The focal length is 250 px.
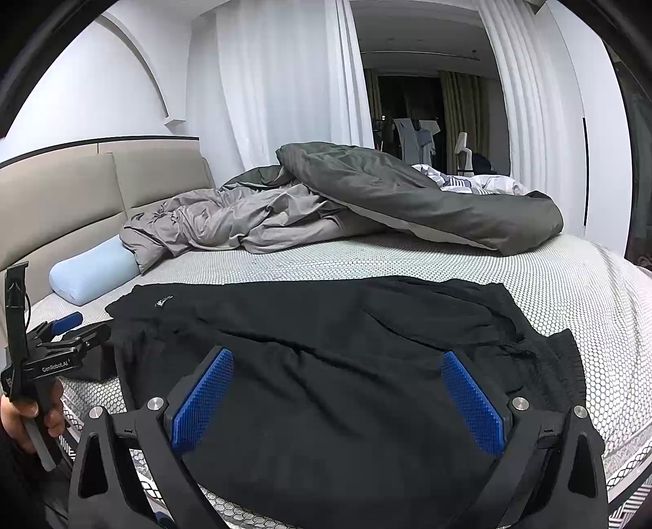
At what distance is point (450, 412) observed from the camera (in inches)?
6.83

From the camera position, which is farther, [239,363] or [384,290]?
[384,290]

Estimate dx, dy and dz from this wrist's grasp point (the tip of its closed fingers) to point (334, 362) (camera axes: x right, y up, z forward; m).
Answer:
(0.001, -0.053, 0.121)

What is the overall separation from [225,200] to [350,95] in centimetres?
125.7

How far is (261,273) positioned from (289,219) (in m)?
0.259

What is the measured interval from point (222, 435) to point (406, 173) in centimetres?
91.1

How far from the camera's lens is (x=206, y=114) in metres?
1.698

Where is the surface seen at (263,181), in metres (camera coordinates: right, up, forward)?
(-0.356, 0.489, 1.178)

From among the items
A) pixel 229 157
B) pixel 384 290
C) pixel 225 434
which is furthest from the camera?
pixel 229 157

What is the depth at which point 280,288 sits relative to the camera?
1.602ft

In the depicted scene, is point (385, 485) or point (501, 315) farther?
point (501, 315)

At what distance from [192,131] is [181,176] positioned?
1.645 ft

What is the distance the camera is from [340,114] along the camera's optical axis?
160.6cm

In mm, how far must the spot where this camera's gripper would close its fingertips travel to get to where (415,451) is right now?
117

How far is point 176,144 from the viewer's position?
1.605 m

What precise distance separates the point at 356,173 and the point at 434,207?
0.916 ft

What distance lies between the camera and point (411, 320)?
12.84 inches

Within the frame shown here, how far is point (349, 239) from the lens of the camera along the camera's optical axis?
2.854 feet

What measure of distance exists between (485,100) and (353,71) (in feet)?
10.707

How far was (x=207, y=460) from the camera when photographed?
146 millimetres

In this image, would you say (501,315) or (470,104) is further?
(470,104)

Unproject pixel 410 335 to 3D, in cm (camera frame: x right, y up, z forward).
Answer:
(9.6, -7.3, 29.4)

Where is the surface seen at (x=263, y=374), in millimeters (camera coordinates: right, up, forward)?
(-73, -105, 245)

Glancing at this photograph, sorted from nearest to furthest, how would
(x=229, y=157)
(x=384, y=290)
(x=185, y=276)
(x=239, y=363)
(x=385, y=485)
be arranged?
(x=385, y=485) < (x=239, y=363) < (x=384, y=290) < (x=185, y=276) < (x=229, y=157)

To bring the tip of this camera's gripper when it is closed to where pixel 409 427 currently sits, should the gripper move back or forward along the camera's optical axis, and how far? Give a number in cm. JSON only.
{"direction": "forward", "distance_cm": 4.1}

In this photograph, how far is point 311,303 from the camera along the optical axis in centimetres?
41.2

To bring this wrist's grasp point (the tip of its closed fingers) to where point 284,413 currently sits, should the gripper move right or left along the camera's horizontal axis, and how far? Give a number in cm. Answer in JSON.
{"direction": "left", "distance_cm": 4.5}
